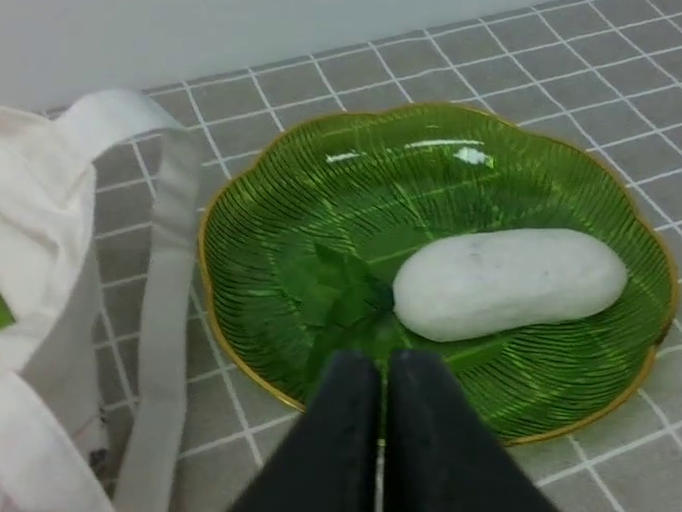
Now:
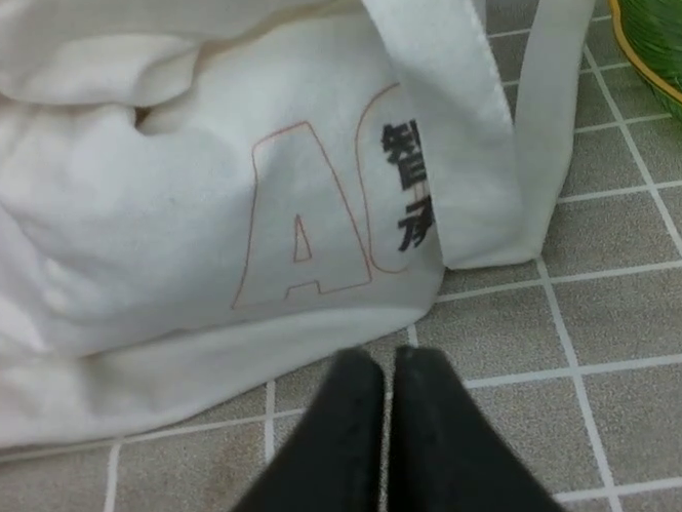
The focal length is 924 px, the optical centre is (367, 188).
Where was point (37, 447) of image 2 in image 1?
out of view
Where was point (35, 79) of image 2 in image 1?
out of view
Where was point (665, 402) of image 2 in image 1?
out of view
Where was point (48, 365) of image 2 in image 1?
out of view
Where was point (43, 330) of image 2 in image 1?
out of view
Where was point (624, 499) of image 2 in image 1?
out of view
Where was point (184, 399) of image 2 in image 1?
out of view
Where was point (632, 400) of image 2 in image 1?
out of view
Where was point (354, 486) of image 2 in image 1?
on the gripper
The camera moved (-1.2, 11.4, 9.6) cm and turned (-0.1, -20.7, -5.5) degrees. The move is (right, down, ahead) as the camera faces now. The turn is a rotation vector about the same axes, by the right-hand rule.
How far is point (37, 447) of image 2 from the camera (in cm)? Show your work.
In image 1: out of view, so can't triangulate
Depth by eye ≈ 28.8 cm
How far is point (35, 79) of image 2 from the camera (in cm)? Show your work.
In image 1: out of view, so can't triangulate
Depth by eye ≈ 21.2 cm
